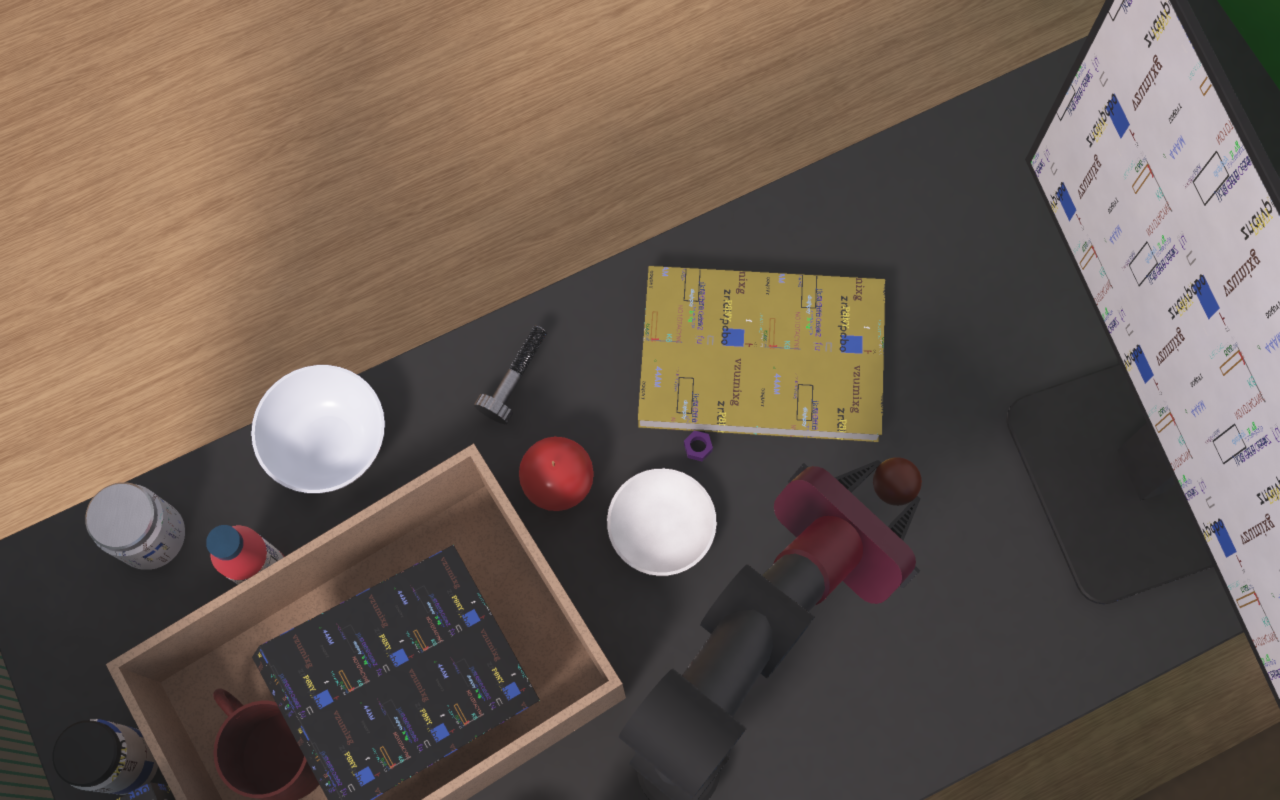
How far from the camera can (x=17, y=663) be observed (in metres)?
1.474

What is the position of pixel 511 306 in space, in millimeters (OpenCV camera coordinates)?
(-133, -97, 1573)

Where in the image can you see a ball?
(897, 481)

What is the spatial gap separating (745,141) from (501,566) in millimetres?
1262

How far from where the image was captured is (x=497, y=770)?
1.368m

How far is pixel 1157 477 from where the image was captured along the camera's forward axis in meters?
1.431

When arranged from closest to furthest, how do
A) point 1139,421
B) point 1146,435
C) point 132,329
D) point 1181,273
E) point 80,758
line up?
1. point 1181,273
2. point 80,758
3. point 1146,435
4. point 1139,421
5. point 132,329

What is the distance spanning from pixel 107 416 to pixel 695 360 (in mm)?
1288

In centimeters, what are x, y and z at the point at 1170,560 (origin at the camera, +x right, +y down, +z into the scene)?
(51.5, 15.6, 147.3)

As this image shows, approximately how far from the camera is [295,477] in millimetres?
1503

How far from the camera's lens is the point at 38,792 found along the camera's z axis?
1.594 metres

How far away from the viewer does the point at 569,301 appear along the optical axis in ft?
5.163

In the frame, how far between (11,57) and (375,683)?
5.808ft

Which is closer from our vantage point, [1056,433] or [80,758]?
[80,758]

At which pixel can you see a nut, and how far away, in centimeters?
(701,437), 151.6 centimeters

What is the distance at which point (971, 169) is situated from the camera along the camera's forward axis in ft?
5.280

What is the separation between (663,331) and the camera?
5.032ft

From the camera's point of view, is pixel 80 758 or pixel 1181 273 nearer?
pixel 1181 273

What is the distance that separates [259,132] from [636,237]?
670 mm
